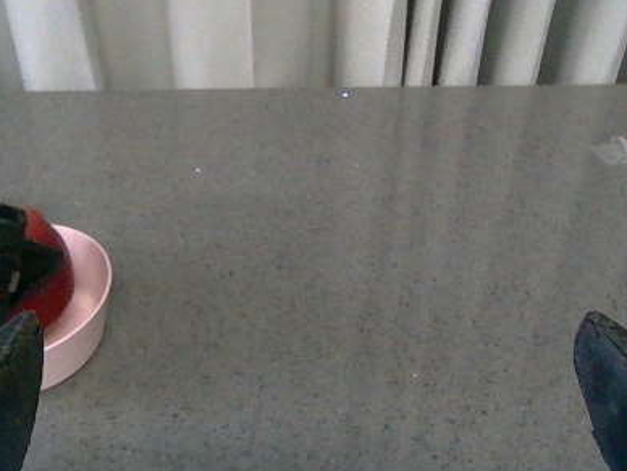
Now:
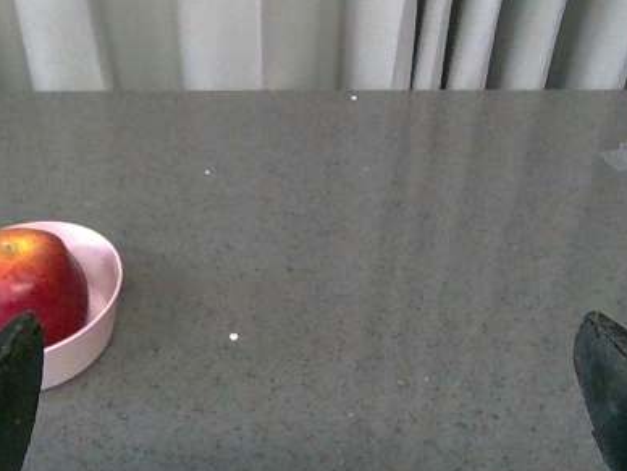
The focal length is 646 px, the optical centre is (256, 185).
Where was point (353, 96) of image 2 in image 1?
[344, 93]
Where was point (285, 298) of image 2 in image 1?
[274, 296]
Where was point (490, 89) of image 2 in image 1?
[481, 85]
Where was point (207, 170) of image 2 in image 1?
[198, 169]
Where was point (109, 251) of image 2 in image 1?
[98, 251]
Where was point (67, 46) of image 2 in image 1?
[57, 45]
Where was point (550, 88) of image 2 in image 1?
[541, 83]
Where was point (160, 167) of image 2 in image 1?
[151, 166]
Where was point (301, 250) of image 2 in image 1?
[291, 247]
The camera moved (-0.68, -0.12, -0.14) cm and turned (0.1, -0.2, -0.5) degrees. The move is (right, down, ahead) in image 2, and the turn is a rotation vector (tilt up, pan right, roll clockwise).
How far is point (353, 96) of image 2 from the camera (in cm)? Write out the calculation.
Same point in image 1: (344, 93)
Lens distortion: small
Corrected for the turn = (344, 93) rotated by (-0.1, 0.2, 0.5) degrees = (347, 95)
Shift in x = 347 - 353 = -6 px, too small to triangulate
Estimated depth ≈ 72.5 cm
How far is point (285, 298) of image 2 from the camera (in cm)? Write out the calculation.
Same point in image 1: (274, 296)
Lens distortion: small
Corrected for the turn = (274, 296) rotated by (-0.1, 0.2, 0.5) degrees = (275, 297)
Shift in x = 275 - 285 = -10 px
Pixels from centre = 275 - 256 = 19 px
Depth = (focal length × move right - pixels from centre × move ahead) / shift = (646 × (-0.68) - 19 × (-0.14)) / (-10) = (-439.28 - (-2.66)) / (-10) = -436.62 / (-10) = 43.7 cm
